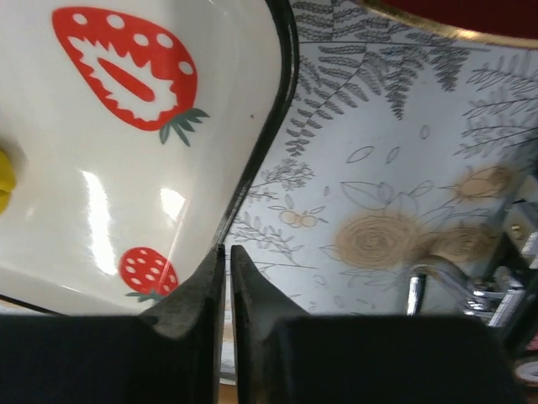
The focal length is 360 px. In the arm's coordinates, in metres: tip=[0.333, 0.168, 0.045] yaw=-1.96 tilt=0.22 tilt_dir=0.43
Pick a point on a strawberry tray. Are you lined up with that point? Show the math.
Strawberry tray: pixel (125, 94)
Spot straight below the gripper: (241, 189)
Gap right in the image ≈ -0.049 m
Gap up in the image ≈ 0.047 m
Image right, in the arm's axes = (cos(yaw), sin(yaw)) = (cos(-1.96), sin(-1.96)) = (-0.379, -0.925)
Image up, in the arm's axes = (-sin(yaw), cos(yaw)) = (0.925, -0.379)
Move = gap right × image right + gap up × image up = -0.049 × (-0.379, -0.925) + 0.047 × (0.925, -0.379) = (0.062, 0.028) m
Target = tip + move = (0.333, 0.168) + (0.062, 0.028) = (0.395, 0.196) m
Distance to move = √(0.062² + 0.028²) = 0.068 m
Lined up (within 0.02 m)? 0.068 ≥ 0.02, so no
